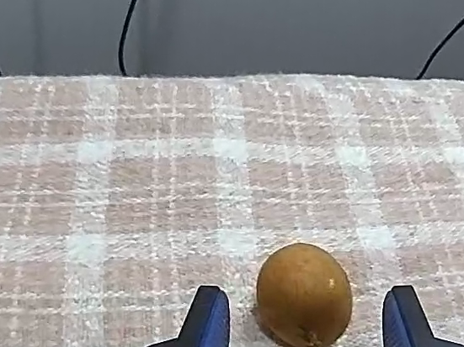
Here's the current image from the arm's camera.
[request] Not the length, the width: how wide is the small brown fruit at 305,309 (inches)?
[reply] 1.2 in.
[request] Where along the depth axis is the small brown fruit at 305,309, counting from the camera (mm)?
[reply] 132 mm.
